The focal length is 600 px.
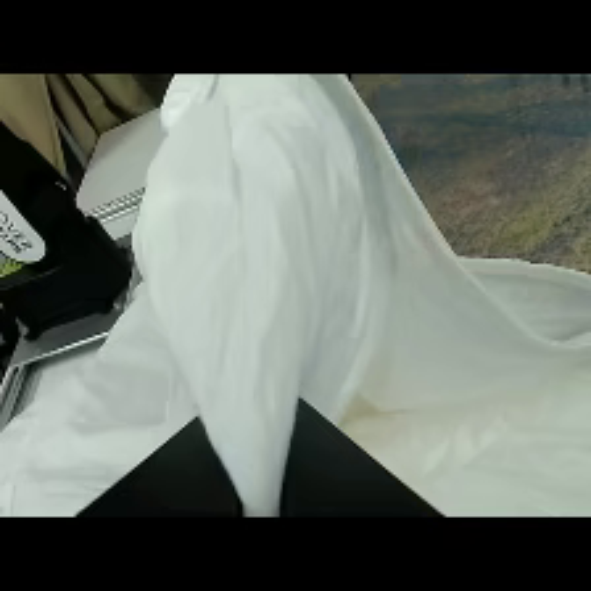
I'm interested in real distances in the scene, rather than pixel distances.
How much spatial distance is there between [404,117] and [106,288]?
0.405m

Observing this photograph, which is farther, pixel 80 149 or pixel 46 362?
pixel 80 149

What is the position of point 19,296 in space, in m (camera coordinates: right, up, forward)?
(-0.267, 0.035, 0.684)

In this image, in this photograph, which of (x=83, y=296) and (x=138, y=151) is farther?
(x=138, y=151)

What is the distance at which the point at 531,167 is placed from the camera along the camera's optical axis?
0.553 metres

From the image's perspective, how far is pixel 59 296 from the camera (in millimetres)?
687

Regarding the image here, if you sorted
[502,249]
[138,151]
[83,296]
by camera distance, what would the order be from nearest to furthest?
[502,249], [83,296], [138,151]

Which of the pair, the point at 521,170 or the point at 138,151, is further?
the point at 138,151

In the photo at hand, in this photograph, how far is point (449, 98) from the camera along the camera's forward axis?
70.4 centimetres

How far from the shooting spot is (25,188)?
2.061ft

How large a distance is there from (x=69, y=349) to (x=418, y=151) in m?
0.445

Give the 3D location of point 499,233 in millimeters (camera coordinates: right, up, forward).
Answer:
(207, 80, 514)

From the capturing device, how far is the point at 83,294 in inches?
27.07

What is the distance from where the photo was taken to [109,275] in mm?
695

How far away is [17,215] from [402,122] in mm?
446

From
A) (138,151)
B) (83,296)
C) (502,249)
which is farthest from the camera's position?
(138,151)

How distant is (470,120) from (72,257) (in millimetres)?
459

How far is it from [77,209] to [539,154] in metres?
0.483

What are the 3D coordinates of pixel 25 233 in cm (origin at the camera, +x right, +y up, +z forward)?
(-24.1, 9.9, 63.1)

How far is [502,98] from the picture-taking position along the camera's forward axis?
0.650 meters

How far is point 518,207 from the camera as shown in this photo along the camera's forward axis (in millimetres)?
526

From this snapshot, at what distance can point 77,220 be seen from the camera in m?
0.679

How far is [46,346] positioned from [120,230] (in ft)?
0.743
